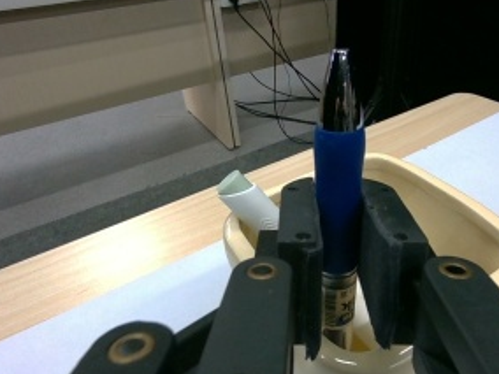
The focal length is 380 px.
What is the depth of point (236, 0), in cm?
141.8
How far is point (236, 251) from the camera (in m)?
0.126
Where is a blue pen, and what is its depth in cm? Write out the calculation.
Pixel: (338, 132)
Edges: (317, 198), (361, 198)
Span in the image = 361 − 317 = 44 px
Physical span ≈ 1.1 cm
Distance = focal length × physical span ÷ span in the image = 380 × 1.1 ÷ 44 = 9.5 cm
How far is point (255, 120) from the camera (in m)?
2.029
